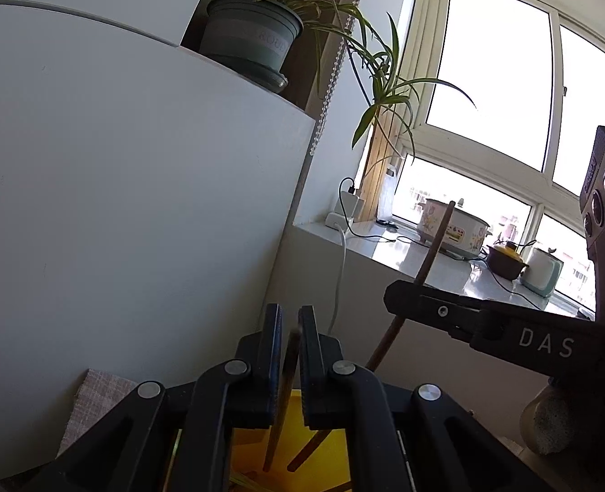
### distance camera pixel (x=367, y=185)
80.5cm

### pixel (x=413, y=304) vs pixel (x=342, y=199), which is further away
pixel (x=342, y=199)

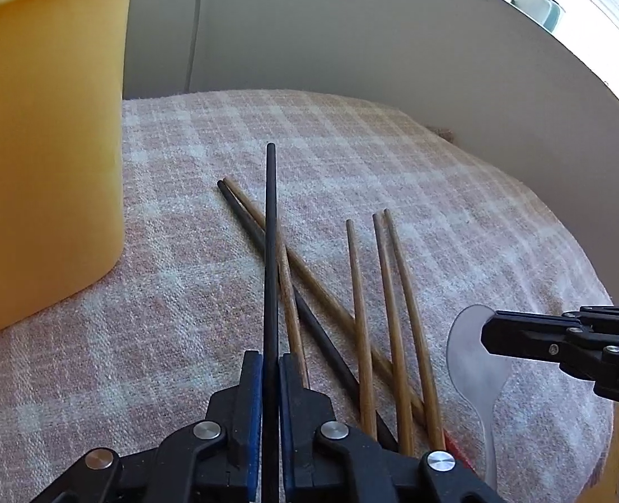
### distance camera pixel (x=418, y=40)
32.9cm

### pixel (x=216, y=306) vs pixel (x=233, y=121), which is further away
pixel (x=233, y=121)

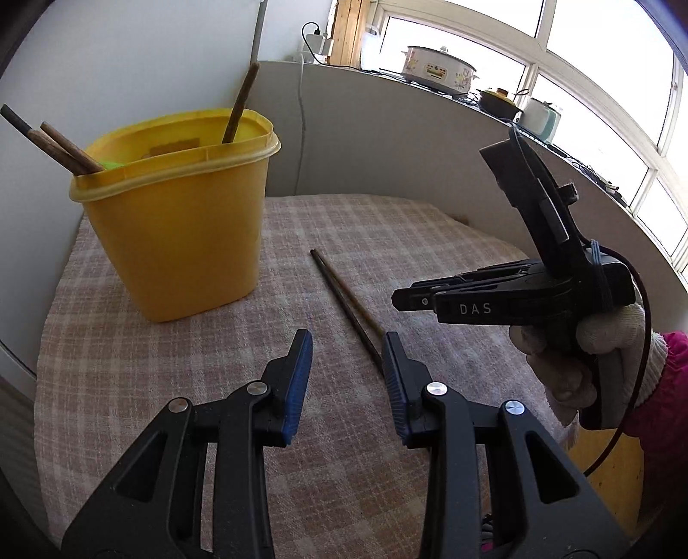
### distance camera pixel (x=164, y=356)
16.4cm

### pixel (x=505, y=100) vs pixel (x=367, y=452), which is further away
pixel (x=505, y=100)

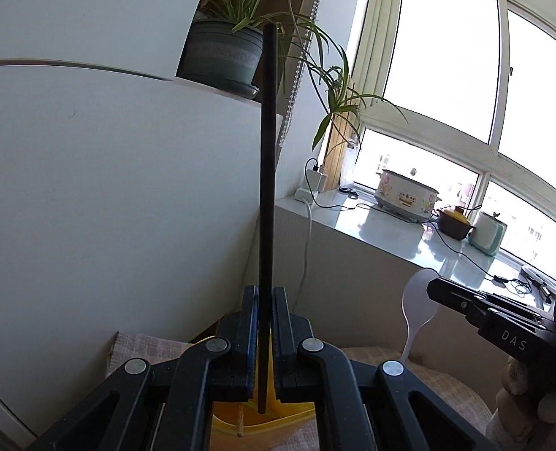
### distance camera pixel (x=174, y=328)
46.2cm

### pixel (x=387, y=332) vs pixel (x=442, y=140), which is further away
pixel (x=442, y=140)

